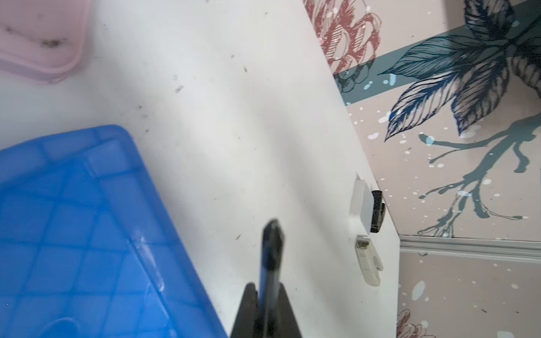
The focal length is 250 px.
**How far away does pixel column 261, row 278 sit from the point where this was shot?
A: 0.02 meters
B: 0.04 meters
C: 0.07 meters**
C

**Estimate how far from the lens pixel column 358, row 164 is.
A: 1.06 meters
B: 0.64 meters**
B

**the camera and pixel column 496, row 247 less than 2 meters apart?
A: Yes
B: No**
A

